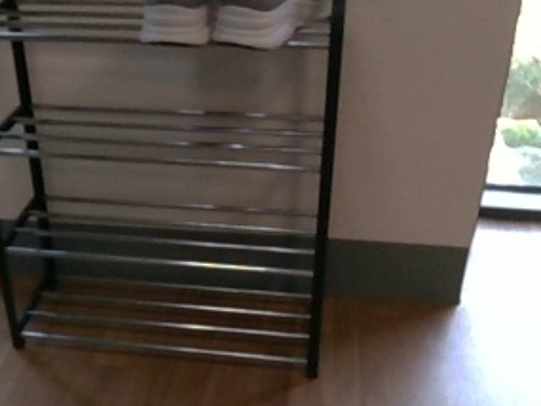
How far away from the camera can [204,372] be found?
3.535 ft

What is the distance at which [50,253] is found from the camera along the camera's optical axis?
4.210 feet

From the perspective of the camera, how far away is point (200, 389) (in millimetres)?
1047

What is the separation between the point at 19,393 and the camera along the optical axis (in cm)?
101.6

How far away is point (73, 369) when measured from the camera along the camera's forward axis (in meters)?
1.069

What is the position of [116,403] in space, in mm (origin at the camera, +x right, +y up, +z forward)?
(-212, -276, 1008)

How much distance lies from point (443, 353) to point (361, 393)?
168mm

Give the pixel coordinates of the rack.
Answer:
[162, 221]

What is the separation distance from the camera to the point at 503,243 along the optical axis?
4.869 ft

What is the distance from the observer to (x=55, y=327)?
1.162 m

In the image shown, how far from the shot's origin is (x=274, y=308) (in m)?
1.266

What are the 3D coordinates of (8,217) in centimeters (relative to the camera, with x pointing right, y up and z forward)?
(-47.9, -2.5, 134.9)
